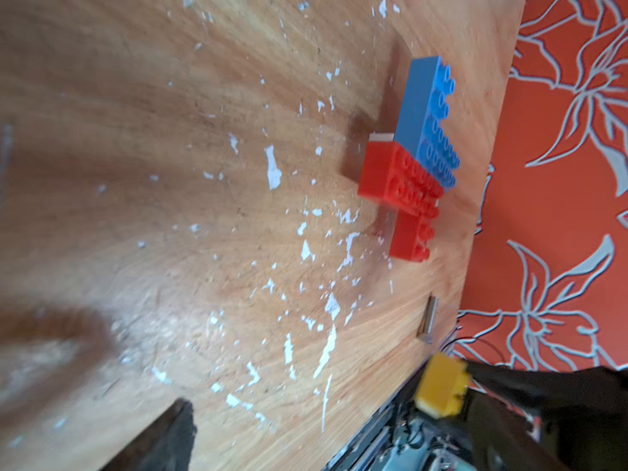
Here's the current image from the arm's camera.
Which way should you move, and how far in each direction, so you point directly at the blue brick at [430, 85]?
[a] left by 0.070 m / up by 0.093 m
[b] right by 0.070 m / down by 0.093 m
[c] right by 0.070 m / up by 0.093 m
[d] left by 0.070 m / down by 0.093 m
c
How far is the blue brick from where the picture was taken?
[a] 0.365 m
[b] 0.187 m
b
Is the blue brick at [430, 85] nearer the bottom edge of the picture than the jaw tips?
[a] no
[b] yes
a
